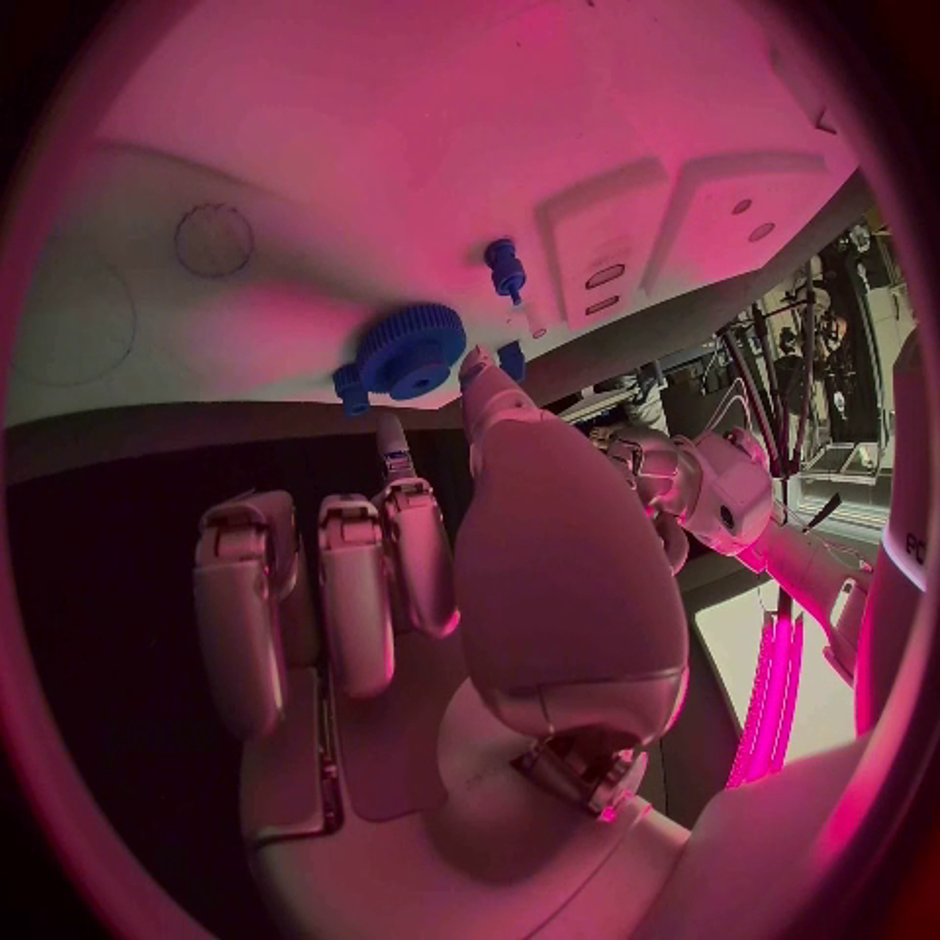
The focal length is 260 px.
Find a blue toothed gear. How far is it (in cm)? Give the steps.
Pixel: (412, 351)
Opposite edges: (361, 377), (461, 327)
Size in pixels = √((461 − 361)² + (377 − 327)²) = 112 px
Actual size ≈ 5.5 cm
Depth = focal length × actual size ÷ size in pixels = 260 × 5.5 ÷ 112 = 12.8 cm
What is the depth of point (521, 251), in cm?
10.0
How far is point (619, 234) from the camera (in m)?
0.087
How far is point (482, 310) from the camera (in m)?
0.138
